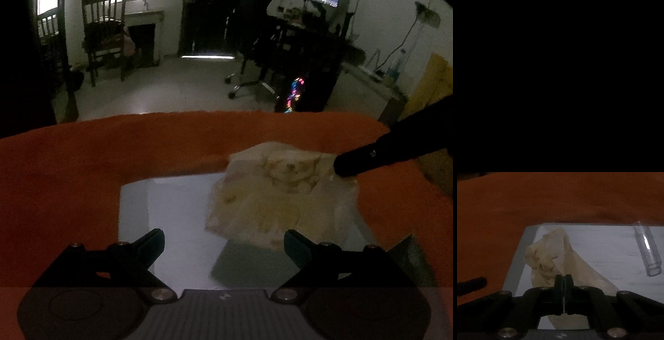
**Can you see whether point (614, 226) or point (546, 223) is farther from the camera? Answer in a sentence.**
It's point (546, 223).

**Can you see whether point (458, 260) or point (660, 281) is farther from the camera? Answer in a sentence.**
It's point (458, 260).

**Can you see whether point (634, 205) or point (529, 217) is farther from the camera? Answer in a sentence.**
It's point (529, 217).

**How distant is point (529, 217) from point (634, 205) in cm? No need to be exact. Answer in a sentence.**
That's roughly 26 centimeters.

